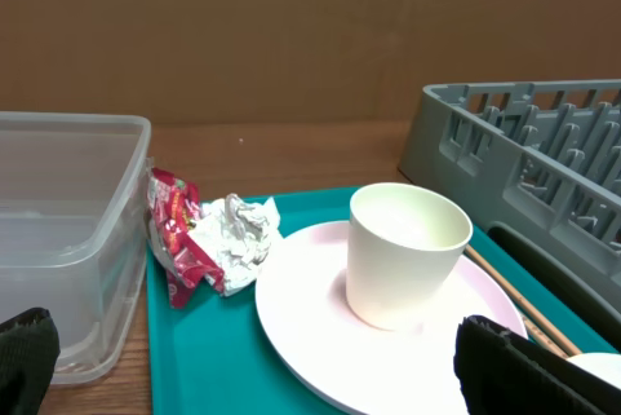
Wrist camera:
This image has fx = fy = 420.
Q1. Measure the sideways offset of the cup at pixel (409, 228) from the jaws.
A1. right 110 mm

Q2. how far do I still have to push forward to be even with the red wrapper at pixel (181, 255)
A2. 184 mm

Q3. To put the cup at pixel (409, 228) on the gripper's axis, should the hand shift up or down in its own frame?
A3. down

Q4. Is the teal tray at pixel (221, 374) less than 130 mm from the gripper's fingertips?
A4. no

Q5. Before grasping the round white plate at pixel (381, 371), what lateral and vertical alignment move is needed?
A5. right 80 mm / down 155 mm

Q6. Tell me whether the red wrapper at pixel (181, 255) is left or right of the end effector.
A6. left

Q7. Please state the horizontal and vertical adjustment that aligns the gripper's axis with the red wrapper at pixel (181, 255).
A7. left 56 mm / down 112 mm

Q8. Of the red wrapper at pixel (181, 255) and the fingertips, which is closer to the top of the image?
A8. the red wrapper at pixel (181, 255)

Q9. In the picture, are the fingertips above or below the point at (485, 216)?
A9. below

